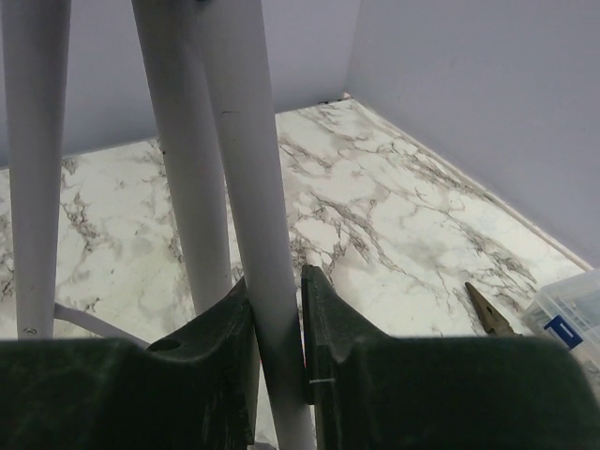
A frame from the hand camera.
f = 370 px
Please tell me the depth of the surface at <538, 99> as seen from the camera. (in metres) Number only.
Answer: 0.436
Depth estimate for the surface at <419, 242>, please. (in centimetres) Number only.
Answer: 42.9
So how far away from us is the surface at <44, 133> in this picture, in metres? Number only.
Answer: 0.101
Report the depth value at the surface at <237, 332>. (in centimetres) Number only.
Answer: 8.3
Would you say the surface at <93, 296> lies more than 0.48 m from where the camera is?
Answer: No.
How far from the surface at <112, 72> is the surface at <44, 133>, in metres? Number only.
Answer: 0.467
